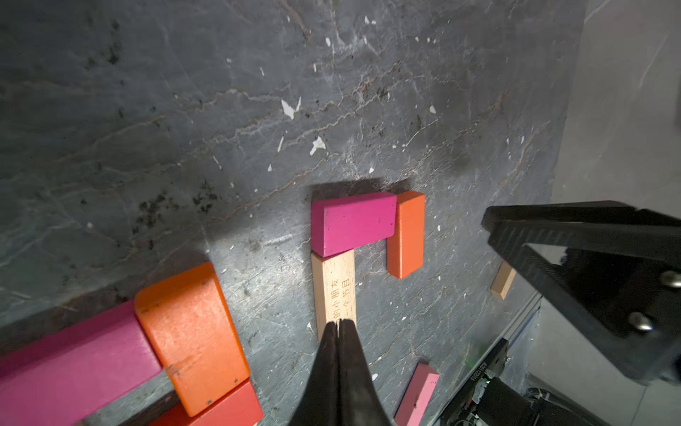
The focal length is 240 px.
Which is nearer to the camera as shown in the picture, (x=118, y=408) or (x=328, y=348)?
(x=328, y=348)

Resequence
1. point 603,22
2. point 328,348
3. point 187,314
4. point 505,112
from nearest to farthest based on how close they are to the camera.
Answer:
1. point 328,348
2. point 187,314
3. point 505,112
4. point 603,22

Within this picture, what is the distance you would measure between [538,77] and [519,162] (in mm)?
100

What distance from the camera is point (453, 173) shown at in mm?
225

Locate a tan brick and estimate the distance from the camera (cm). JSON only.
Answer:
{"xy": [333, 288], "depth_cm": 14.4}

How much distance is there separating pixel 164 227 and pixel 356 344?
0.088 metres

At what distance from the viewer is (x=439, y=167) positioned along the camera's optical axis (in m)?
0.210

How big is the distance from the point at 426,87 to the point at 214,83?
0.144 m

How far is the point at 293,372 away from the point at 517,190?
0.355 meters

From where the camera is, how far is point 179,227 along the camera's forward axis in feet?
0.333

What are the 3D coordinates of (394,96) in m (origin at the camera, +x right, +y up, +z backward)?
(0.037, 0.067, -0.159)

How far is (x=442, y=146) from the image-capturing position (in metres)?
0.205

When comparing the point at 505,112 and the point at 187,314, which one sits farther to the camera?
the point at 505,112

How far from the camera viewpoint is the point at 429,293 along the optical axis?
24.3 centimetres

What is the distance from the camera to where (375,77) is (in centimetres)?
14.6

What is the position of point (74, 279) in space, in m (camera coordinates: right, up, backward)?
(-0.096, -0.026, -0.086)

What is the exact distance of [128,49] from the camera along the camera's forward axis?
0.269 feet

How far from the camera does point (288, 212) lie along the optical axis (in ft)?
0.428
